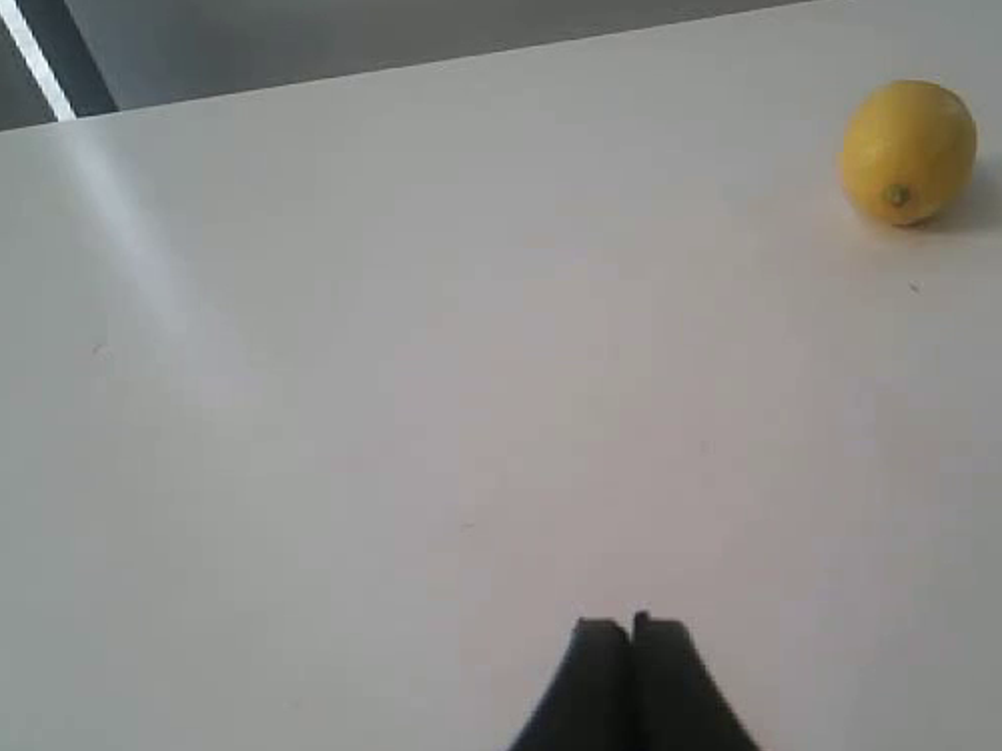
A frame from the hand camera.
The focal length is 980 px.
1. Which vertical line of a 3x3 composition grid lies closer to the lemon: left or right?
right
2. Which thirds line would the lemon have to cross the centre of the frame to reach: right or left?
left
